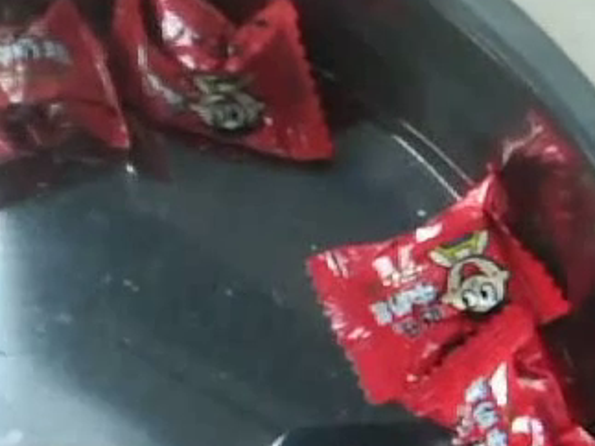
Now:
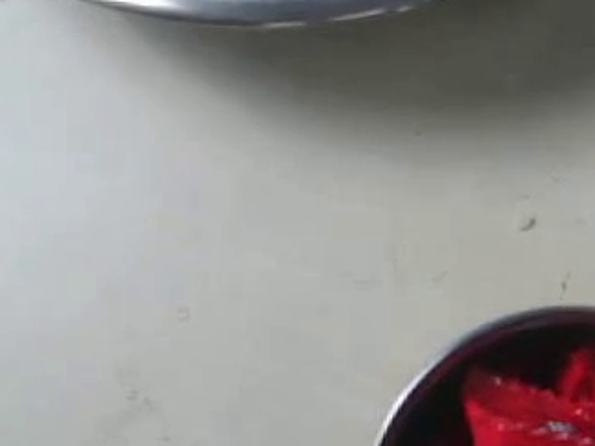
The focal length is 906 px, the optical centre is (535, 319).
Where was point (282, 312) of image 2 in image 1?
out of view
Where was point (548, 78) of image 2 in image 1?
out of view
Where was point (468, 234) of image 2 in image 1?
out of view
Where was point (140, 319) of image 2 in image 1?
out of view
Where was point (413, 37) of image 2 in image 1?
out of view
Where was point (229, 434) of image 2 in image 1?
out of view
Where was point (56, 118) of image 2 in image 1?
out of view
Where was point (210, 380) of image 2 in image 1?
out of view
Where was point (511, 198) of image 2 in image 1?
out of view
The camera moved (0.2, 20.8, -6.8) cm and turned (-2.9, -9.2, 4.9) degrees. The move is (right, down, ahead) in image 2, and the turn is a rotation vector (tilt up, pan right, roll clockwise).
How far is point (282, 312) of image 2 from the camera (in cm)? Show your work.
In image 1: out of view, so can't triangulate
Depth by eye: about 22.2 cm
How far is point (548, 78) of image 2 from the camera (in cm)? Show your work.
In image 1: out of view, so can't triangulate
Depth by eye: about 22.5 cm
